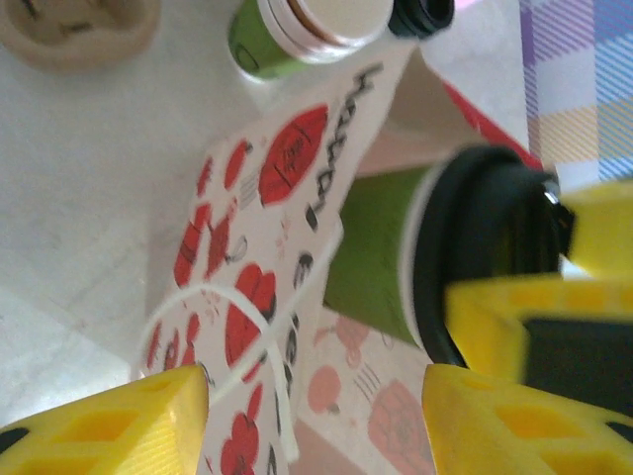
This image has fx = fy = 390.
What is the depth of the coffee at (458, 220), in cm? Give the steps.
Physical size ~ 7.9 cm
Opposite edges: (398, 338), (496, 146)
Size in the image = sqrt((496 - 398)**2 + (338 - 146)**2) = 216 px
Distance = focal length * physical size / size in the image = 390 * 7.9 / 216 = 14.3 cm
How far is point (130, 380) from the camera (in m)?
0.33
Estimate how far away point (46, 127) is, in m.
0.29
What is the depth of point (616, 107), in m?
0.59
